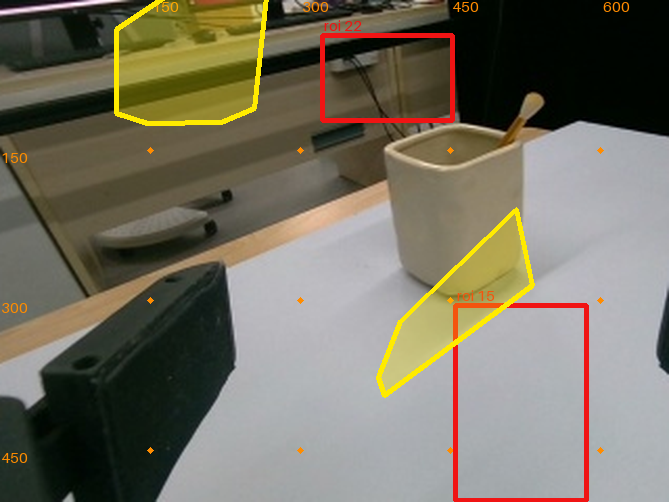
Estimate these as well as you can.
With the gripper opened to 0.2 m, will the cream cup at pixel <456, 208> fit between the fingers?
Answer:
Yep.
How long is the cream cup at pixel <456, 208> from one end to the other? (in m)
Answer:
0.134 m.
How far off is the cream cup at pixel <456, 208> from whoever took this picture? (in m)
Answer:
0.298 m.
